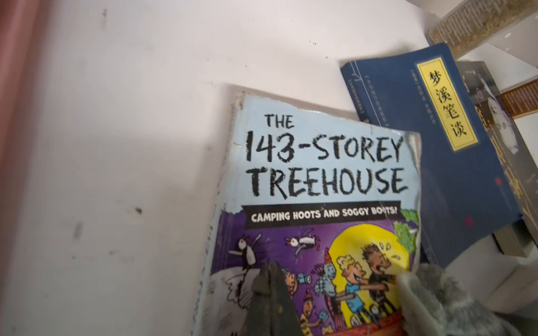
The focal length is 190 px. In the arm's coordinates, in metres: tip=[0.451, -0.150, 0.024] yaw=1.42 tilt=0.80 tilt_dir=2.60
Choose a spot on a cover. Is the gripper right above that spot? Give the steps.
Cover: pixel (318, 203)
Spot straight below the gripper: (254, 262)
Error right in the image: about 0.038 m
Error up in the image: about 0.033 m
Image right, in the arm's axes = (cos(yaw), sin(yaw)) = (cos(1.42), sin(1.42)) = (0.150, 0.989)
Image up, in the arm's axes = (-sin(yaw), cos(yaw)) = (-0.989, 0.150)
Move = error right * image right + error up * image up = 0.038 * (0.150, 0.989) + 0.033 * (-0.989, 0.150) = (-0.027, 0.043) m
Goal = tip + move = (0.451, -0.150) + (-0.027, 0.043) = (0.424, -0.107) m
Length of the move = sqrt((-0.027)^2 + 0.043^2) = 0.051 m
Lined up (within 0.02 m)? 0.051 >= 0.02, so no
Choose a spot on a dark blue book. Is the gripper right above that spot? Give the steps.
Dark blue book: pixel (408, 91)
Spot straight below the gripper: (254, 262)
Error right in the image: about 0.149 m
Error up in the image: about 0.137 m
Image right, in the arm's axes = (cos(yaw), sin(yaw)) = (cos(1.42), sin(1.42)) = (0.150, 0.989)
Image up, in the arm's axes = (-sin(yaw), cos(yaw)) = (-0.989, 0.150)
Move = error right * image right + error up * image up = 0.149 * (0.150, 0.989) + 0.137 * (-0.989, 0.150) = (-0.113, 0.168) m
Goal = tip + move = (0.451, -0.150) + (-0.113, 0.168) = (0.338, 0.018) m
Length of the move = sqrt((-0.113)^2 + 0.168^2) = 0.202 m
Lined up (within 0.02 m)? 0.202 >= 0.02, so no
